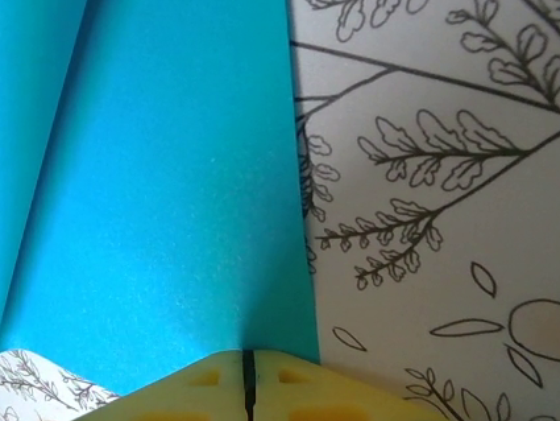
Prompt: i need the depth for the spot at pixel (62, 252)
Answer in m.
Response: 0.106 meters.

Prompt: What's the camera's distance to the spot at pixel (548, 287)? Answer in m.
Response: 0.063 meters.

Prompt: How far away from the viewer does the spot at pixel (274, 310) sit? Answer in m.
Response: 0.085 meters.

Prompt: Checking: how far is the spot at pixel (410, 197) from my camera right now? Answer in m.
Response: 0.066 meters.

